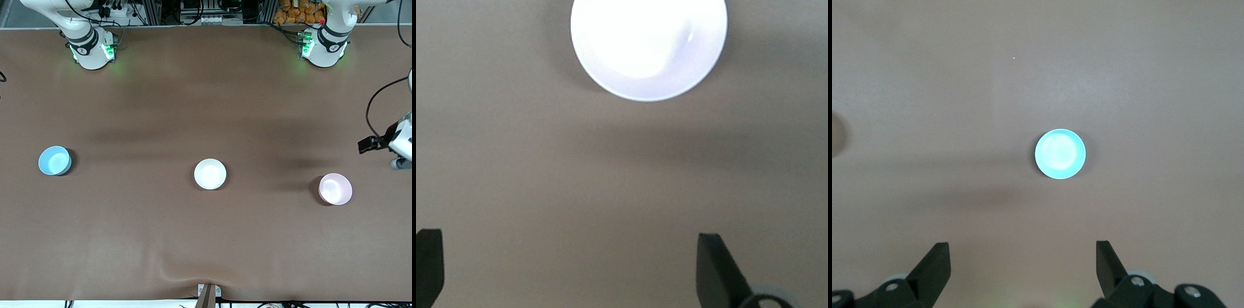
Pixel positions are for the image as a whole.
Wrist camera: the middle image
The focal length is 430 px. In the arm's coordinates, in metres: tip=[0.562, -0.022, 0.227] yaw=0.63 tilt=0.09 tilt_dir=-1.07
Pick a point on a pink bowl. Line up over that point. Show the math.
Pink bowl: at (649, 38)
Where the gripper would land: (589, 118)
Error right in the image ≈ 0.054 m
Error up in the image ≈ 0.072 m
Image right, in the arm's axes = (cos(yaw), sin(yaw)) = (cos(0.63), sin(0.63)) = (0.808, 0.589)
Image up, in the arm's axes = (-sin(yaw), cos(yaw)) = (-0.589, 0.808)
Move = error right * image right + error up * image up = 0.054 * (0.808, 0.589) + 0.072 * (-0.589, 0.808) = (0.001, 0.090) m
Target = tip + move = (0.562, -0.022) + (0.001, 0.090) = (0.563, 0.068) m
Distance to move = sqrt(0.001^2 + 0.090^2) = 0.090 m
Already lined up (within 0.02 m)? 0.090 >= 0.02, so no
